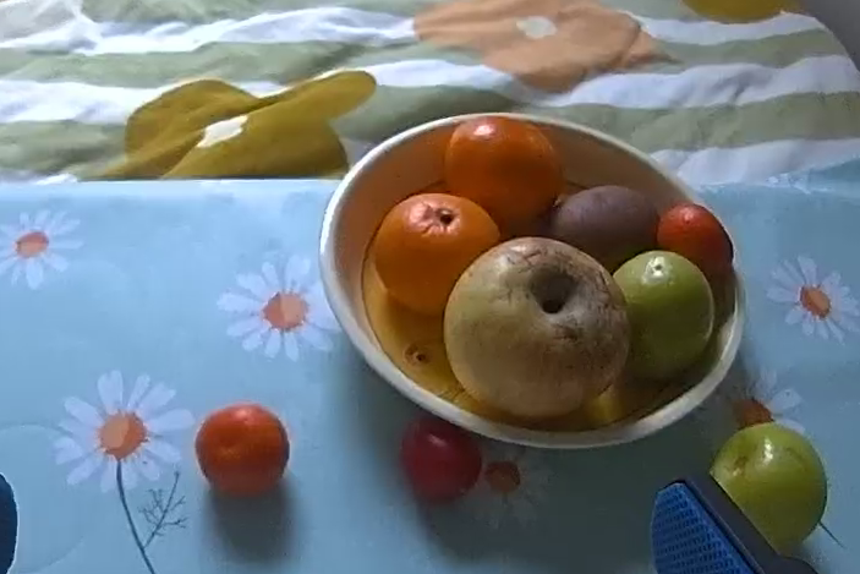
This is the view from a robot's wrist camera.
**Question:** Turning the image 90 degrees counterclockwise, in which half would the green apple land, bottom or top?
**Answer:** top

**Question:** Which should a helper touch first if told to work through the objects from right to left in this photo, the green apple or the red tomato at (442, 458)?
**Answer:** the green apple

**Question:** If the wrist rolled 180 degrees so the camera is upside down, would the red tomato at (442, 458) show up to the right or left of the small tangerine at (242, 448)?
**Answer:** left

